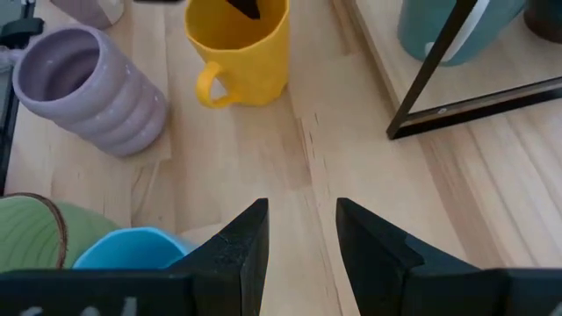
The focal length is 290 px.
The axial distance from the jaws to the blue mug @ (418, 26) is 16 cm.
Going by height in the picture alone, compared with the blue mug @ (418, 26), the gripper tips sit lower.
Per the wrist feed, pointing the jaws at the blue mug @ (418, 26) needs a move up.
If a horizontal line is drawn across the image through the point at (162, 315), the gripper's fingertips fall above it.
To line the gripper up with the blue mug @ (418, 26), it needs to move 10 cm to the right.
